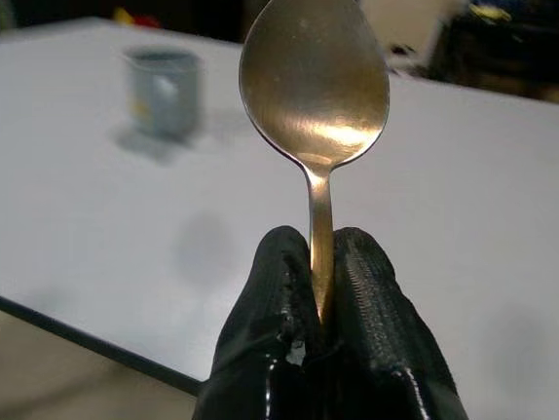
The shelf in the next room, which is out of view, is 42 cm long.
- Please tell me the depth of the gold-coloured spoon seen at (x=314, y=78) as seen from the camera. In centimeters, please. Roughly is fine. Answer in a sentence.
- It's 12 cm away.
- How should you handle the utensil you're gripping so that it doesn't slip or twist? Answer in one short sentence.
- Keep a firm, steady grip on the spoon's handle and move it slowly.
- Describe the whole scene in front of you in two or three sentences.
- My two black gripper fingers are holding a shiny metal spoon upright by its handle, with the bowl at the top. Behind it is a white tabletop with a blurry grey mug or cup standing on the left. The background beyond the table is dark and out of focus.
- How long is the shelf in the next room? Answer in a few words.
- 42 cm long
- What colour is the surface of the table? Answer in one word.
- White
